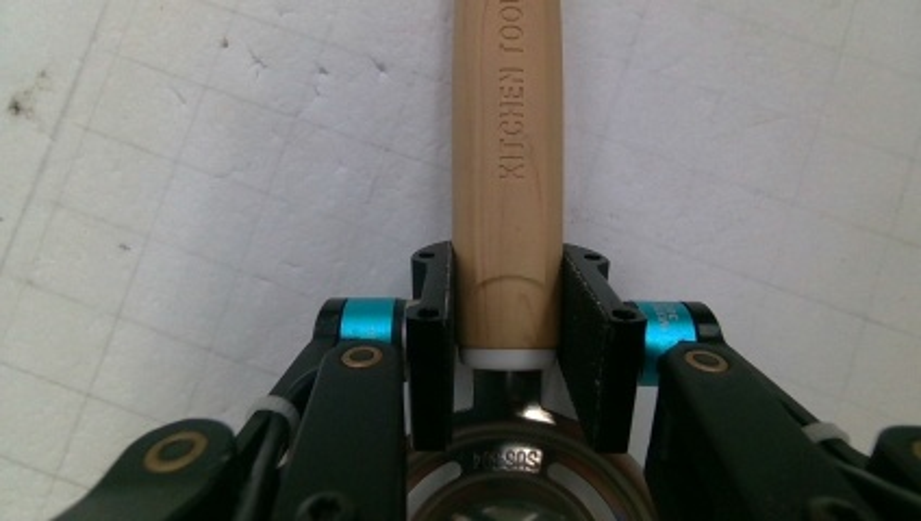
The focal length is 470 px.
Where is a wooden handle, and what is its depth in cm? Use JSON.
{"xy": [507, 153], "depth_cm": 8.5}
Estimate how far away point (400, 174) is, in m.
0.11
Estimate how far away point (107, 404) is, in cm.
11.0
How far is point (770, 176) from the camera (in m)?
0.11
